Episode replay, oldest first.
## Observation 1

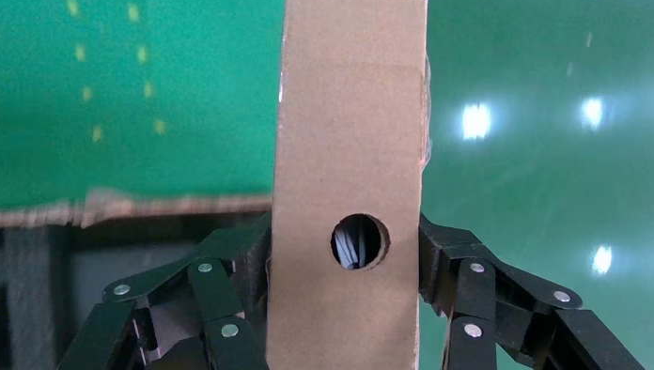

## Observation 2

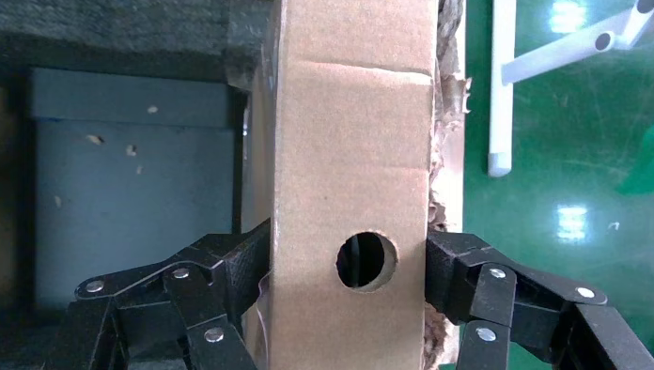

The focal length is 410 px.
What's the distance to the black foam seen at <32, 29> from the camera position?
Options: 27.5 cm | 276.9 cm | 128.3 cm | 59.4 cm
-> 27.5 cm
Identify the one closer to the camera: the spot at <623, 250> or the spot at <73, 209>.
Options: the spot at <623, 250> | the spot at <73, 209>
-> the spot at <73, 209>
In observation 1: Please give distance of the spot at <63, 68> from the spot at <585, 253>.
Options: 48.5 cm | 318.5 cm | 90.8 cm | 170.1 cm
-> 90.8 cm
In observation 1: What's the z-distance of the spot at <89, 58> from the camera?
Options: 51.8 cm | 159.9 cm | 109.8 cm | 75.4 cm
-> 51.8 cm
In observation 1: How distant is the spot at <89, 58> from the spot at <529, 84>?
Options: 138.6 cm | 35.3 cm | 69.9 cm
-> 69.9 cm
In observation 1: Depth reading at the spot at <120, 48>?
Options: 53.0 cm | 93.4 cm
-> 53.0 cm
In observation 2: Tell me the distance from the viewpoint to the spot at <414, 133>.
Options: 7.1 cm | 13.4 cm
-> 13.4 cm
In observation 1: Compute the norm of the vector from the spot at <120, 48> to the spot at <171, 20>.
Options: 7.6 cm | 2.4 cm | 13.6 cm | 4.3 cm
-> 7.6 cm
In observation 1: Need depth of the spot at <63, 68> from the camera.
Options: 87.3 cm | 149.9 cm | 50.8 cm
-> 50.8 cm
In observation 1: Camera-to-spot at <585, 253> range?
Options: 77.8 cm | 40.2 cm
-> 77.8 cm
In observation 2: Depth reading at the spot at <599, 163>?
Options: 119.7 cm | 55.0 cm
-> 119.7 cm
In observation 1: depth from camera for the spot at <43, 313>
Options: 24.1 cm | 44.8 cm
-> 44.8 cm
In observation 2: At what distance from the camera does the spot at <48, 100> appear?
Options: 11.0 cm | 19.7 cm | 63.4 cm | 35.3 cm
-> 35.3 cm
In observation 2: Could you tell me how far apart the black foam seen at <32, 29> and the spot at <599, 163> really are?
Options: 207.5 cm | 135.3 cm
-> 135.3 cm
